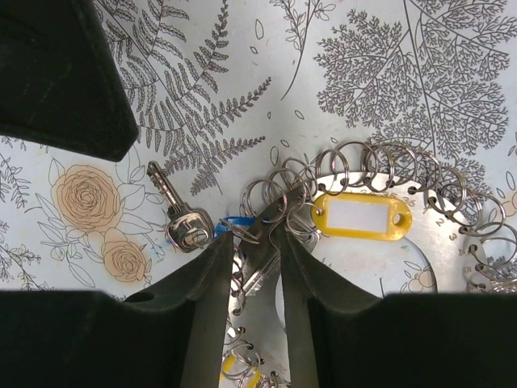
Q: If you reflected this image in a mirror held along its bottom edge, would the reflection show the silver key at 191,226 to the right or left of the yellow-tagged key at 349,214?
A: left
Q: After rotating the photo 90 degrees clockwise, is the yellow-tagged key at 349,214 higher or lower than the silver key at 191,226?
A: lower
